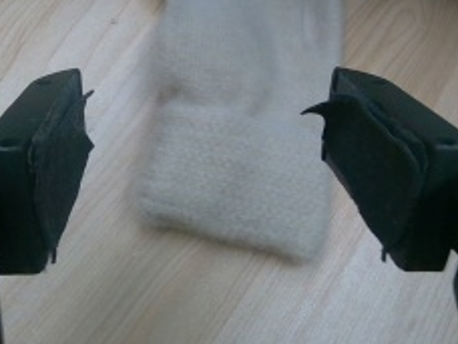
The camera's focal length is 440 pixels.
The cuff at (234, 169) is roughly 5 cm across.
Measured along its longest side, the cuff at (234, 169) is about 7 cm.
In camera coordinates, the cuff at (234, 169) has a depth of 17 cm.
